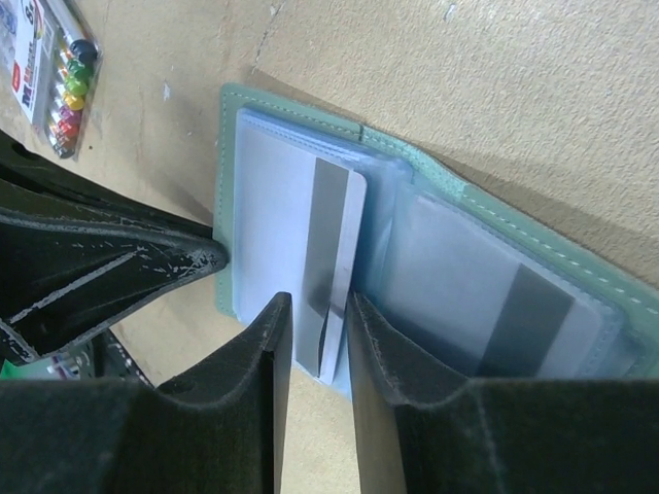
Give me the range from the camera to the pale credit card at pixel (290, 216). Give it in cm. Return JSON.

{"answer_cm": 15.2}

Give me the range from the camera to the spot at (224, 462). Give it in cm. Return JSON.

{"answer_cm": 5.7}

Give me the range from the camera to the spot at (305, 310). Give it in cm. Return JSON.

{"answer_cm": 16.2}

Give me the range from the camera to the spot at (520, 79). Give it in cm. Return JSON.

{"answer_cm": 10.4}

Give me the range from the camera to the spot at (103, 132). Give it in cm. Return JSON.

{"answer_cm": 25.7}

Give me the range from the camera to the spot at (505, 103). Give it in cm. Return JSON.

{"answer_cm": 10.7}

